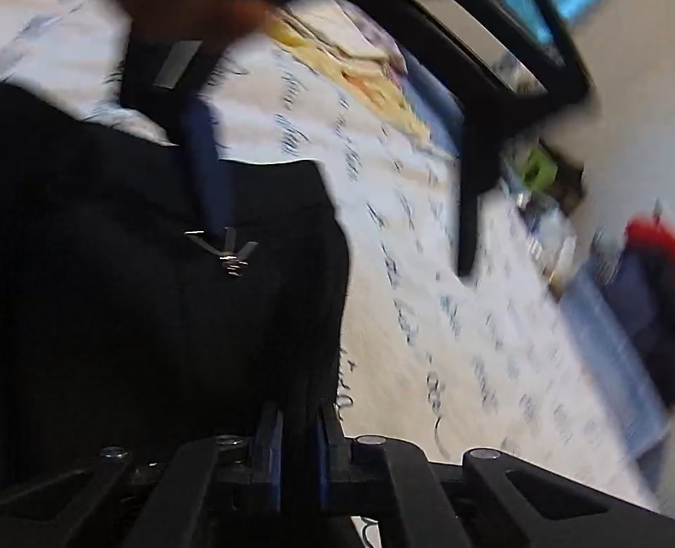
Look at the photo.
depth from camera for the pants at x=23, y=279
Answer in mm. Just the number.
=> 150
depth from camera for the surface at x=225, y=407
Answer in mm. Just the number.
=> 167
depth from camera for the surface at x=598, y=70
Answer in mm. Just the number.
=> 2382
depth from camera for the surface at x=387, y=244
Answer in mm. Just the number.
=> 373
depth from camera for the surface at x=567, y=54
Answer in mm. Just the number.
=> 130
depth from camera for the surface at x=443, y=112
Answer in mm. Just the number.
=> 1268
